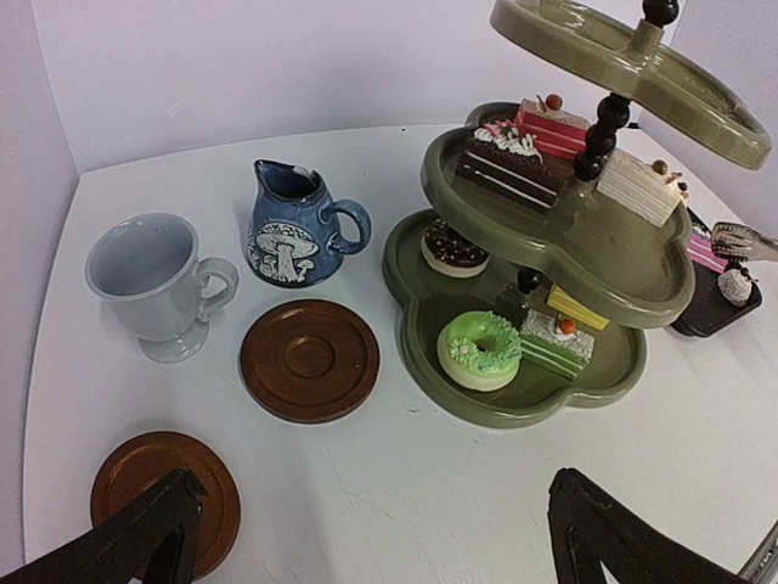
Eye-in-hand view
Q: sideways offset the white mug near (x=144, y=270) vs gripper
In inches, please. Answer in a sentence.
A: Measured sideways from the fingers, the position of the white mug near (x=144, y=270) is 7.3 in to the left.
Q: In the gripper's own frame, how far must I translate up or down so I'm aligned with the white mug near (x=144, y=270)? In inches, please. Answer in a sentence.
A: The up/down move of the end effector in its own frame that lines it up with the white mug near (x=144, y=270) is 1.1 in down.
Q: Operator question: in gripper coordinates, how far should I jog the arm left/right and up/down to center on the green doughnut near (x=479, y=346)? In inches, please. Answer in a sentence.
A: The in-plane displacement from the gripper axis to the green doughnut near (x=479, y=346) amounts to 3.2 in to the right and 3.6 in down.
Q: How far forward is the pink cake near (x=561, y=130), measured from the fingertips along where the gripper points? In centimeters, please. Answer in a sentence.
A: Measured along the approach axis, the fingertips are short of the pink cake near (x=561, y=130) by 26.6 cm.
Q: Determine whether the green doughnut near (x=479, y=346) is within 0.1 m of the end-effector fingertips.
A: no
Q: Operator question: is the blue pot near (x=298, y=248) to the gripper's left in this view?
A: yes
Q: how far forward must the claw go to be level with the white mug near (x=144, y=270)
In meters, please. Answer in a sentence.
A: To be level with the white mug near (x=144, y=270), the gripper must still advance 0.208 m.
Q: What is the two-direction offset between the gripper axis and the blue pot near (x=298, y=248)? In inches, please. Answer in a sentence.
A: The alignment correction needed for the blue pot near (x=298, y=248) in the gripper's frame is 2.6 in to the left and 1.3 in down.
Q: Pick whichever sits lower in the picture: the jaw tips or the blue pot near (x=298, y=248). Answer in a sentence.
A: In the picture, the jaw tips appear lower than the blue pot near (x=298, y=248).
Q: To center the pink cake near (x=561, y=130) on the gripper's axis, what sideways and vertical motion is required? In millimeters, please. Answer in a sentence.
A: To line the gripper up with the pink cake near (x=561, y=130) in its own frame, it should move 152 mm to the right and 73 mm up.
